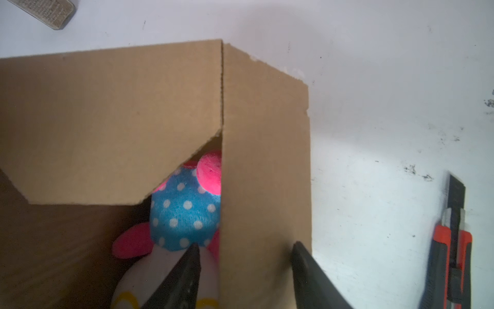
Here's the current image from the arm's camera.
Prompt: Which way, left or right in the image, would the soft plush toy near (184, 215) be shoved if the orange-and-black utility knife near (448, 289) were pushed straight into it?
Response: left

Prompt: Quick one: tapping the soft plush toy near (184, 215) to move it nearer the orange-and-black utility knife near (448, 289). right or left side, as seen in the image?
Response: left

